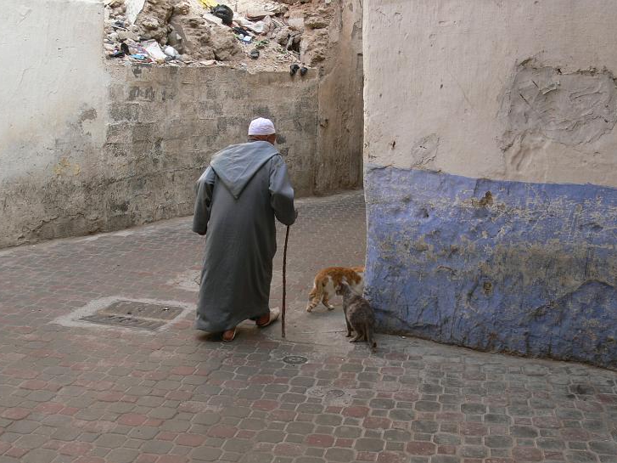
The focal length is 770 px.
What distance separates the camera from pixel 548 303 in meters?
5.10

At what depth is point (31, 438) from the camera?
418cm

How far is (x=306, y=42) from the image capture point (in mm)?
11578

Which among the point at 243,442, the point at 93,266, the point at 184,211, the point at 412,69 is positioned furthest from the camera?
the point at 184,211

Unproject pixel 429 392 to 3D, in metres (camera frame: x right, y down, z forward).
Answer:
(0.75, 0.99, 4.78)

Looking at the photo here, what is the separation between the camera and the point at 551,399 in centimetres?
465

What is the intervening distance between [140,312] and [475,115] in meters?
3.06

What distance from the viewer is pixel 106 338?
5.64 metres

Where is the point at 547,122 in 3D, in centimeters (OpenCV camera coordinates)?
(154, -70, 498)

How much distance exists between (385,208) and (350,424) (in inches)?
68.0

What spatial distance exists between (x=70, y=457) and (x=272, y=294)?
297 centimetres

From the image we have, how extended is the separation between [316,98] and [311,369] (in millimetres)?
7074

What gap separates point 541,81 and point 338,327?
2.33 m

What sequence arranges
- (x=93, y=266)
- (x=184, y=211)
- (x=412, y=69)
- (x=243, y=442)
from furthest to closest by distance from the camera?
(x=184, y=211), (x=93, y=266), (x=412, y=69), (x=243, y=442)

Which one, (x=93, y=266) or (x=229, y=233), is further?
(x=93, y=266)

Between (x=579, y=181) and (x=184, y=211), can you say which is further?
(x=184, y=211)

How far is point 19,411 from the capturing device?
176 inches

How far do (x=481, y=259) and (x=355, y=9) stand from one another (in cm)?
766

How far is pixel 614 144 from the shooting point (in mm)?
4786

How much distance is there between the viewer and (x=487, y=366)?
5.14 meters

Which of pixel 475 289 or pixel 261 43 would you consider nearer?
pixel 475 289

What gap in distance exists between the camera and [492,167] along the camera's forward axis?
5135 mm

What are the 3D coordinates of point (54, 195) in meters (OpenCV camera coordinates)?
(-2.76, -0.39, 8.40)
